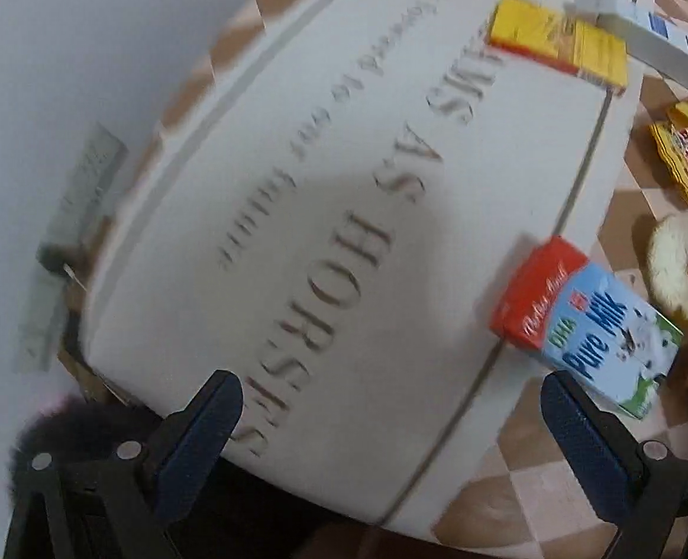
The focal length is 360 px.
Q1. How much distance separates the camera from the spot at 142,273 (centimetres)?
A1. 17.8 centimetres

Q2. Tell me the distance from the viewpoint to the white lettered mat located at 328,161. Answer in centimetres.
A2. 16.8 centimetres

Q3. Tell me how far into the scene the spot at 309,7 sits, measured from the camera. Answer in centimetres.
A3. 19.4 centimetres

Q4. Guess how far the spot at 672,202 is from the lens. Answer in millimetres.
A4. 132 millimetres

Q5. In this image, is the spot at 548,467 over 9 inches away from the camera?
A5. No

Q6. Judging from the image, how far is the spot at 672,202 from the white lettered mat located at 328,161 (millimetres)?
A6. 187 millimetres

